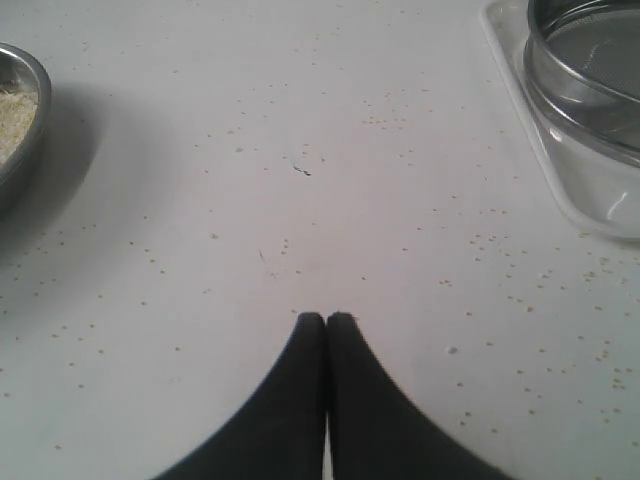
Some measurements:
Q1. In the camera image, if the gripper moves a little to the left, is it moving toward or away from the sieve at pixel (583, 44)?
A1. Away from.

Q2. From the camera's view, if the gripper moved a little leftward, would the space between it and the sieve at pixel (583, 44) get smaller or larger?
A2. Larger.

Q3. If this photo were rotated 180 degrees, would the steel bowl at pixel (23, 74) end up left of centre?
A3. No.

